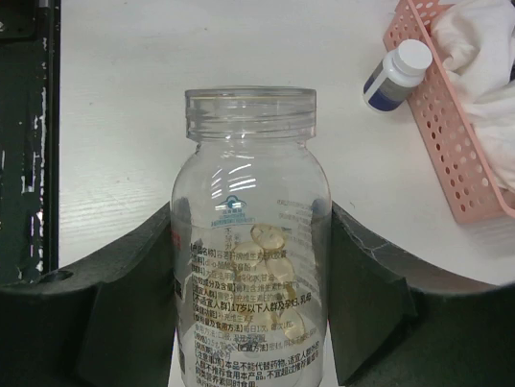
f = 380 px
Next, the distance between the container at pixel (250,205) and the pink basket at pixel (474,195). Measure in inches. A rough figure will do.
14in.
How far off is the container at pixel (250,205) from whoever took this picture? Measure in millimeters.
100mm.
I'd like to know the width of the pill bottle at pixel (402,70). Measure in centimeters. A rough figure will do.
5cm.
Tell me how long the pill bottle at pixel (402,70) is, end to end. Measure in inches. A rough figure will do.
4in.
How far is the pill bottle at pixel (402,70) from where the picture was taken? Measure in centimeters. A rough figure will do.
40cm.
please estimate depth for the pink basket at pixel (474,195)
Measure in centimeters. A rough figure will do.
38cm.
